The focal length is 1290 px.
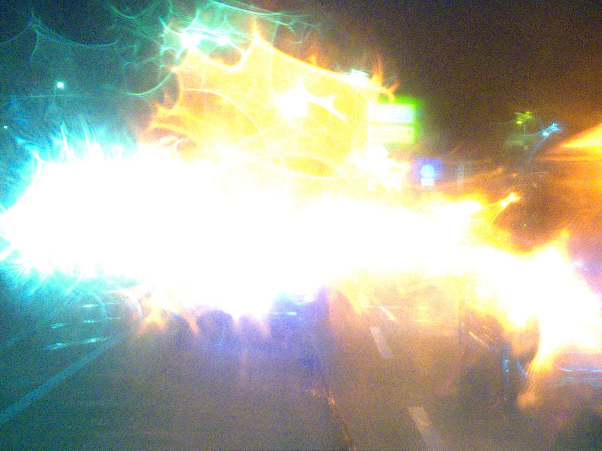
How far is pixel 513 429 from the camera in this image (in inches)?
340

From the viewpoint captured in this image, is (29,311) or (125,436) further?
(29,311)

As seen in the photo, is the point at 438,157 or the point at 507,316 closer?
the point at 507,316

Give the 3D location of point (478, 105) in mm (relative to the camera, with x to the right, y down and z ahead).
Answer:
(8465, -5696, 61397)

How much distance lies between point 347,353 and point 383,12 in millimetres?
48383

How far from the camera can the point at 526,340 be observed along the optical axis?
813 centimetres

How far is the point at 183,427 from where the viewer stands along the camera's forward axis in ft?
28.3

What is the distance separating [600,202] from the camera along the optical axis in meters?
8.08

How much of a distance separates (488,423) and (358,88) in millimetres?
53495

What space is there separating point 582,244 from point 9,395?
15.0 ft

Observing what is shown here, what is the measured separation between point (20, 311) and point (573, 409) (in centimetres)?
1077

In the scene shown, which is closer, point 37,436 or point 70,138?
point 37,436

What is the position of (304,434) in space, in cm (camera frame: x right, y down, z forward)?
(2, 136, 845)

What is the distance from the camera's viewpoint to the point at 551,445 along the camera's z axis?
26.7ft

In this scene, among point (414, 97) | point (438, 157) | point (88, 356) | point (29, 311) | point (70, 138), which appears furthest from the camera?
point (70, 138)

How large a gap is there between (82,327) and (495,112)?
48129 millimetres

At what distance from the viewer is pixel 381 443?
8273 mm

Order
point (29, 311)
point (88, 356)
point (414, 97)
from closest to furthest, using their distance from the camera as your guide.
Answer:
1. point (88, 356)
2. point (29, 311)
3. point (414, 97)

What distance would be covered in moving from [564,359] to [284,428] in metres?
1.93

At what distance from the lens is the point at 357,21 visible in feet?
201

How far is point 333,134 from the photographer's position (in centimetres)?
6191

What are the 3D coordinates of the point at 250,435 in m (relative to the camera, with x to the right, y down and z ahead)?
(-0.33, 1.36, 8.40)

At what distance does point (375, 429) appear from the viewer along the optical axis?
28.6ft
